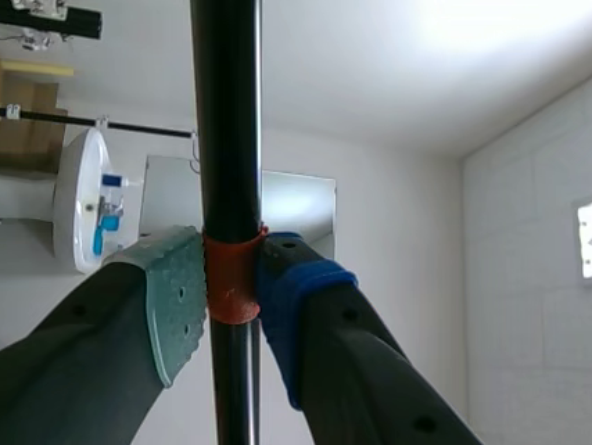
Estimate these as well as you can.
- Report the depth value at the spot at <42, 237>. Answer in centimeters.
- approximately 233 centimeters
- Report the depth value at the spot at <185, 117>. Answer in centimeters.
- approximately 257 centimeters
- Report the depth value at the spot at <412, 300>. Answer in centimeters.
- approximately 270 centimeters
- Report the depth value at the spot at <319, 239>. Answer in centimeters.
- approximately 268 centimeters
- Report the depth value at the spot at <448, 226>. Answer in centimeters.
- approximately 284 centimeters
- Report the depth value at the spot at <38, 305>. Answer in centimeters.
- approximately 229 centimeters
